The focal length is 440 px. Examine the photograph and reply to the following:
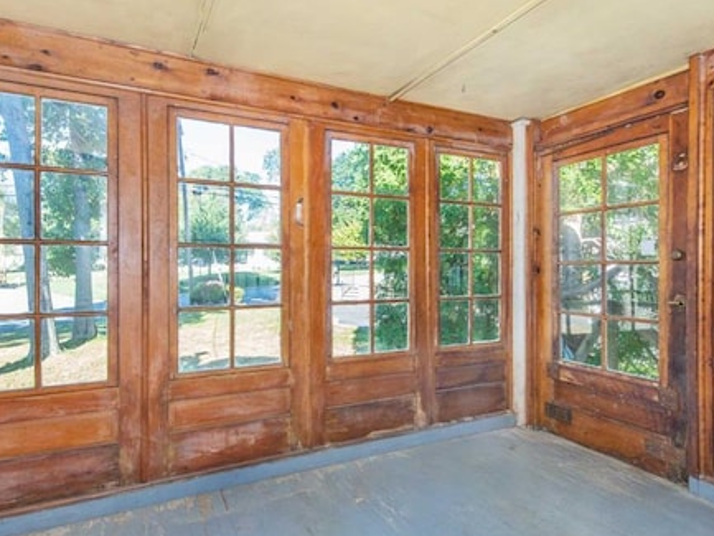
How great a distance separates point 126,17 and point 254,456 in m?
2.41

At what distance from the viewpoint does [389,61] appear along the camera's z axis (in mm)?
2516

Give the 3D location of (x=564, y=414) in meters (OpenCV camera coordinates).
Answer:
(1.50, 1.08, 3.34)

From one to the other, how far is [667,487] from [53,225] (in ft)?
11.9

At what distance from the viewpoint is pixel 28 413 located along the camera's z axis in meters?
2.04

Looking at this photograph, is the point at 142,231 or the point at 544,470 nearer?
the point at 142,231

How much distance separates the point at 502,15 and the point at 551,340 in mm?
2331

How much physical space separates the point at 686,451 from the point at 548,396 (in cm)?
94

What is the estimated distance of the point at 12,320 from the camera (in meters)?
2.03

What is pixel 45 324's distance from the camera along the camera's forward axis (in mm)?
2093

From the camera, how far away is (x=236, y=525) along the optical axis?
2.12m

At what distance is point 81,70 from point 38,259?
98cm

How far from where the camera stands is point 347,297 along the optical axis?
117 inches

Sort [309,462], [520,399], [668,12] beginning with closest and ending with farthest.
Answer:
[668,12], [309,462], [520,399]

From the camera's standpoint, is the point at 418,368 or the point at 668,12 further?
the point at 418,368

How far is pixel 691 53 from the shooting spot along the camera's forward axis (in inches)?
100

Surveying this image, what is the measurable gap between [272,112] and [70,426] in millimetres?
2044

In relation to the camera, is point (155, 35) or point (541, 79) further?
point (541, 79)

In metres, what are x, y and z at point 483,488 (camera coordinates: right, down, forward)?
(0.71, 1.26, 2.57)

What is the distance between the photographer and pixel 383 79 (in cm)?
276

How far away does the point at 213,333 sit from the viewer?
8.26ft

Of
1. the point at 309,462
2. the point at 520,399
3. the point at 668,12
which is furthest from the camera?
the point at 520,399

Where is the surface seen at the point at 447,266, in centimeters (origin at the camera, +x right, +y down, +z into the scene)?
(66, -1, 337)
